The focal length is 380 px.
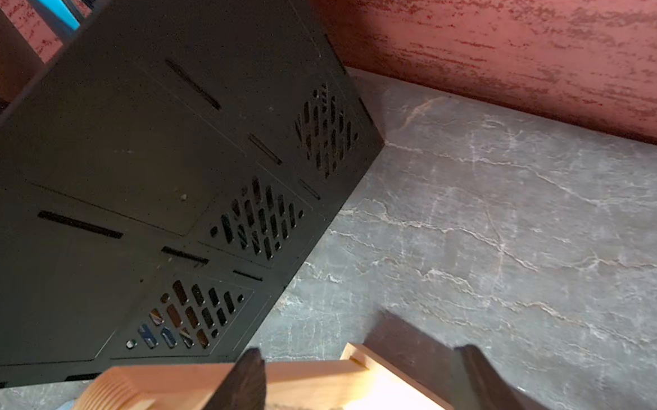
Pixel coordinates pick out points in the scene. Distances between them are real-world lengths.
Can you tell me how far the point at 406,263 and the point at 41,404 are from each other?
1.379 ft

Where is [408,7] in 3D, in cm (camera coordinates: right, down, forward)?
(7.2, -16.5, 31.6)

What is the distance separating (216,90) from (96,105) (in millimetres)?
59

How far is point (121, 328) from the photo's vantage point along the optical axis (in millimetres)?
253

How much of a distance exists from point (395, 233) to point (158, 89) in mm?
242

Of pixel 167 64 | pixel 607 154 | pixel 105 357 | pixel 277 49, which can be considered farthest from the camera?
pixel 607 154

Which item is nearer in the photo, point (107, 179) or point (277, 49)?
point (107, 179)

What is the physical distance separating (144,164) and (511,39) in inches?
10.99

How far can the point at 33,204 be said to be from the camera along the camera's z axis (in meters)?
0.17

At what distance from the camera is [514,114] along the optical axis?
13.72 inches

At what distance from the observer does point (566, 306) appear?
29.0 cm

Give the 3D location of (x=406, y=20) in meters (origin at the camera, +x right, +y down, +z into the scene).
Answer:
(0.073, -0.161, 0.332)

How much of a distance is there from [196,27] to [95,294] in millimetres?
145

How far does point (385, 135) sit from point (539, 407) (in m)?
0.25

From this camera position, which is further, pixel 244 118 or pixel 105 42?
pixel 244 118

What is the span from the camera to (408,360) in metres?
0.33

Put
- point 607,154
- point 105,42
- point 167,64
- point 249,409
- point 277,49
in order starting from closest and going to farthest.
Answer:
point 249,409
point 105,42
point 167,64
point 277,49
point 607,154

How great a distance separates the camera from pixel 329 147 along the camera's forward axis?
0.32 metres

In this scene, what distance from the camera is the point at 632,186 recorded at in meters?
0.29

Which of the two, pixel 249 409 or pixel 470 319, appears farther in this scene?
pixel 470 319

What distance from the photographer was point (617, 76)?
0.27 metres

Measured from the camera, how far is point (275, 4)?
208mm

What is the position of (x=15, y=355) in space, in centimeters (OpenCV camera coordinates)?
(-15.2, 6.7, 20.8)
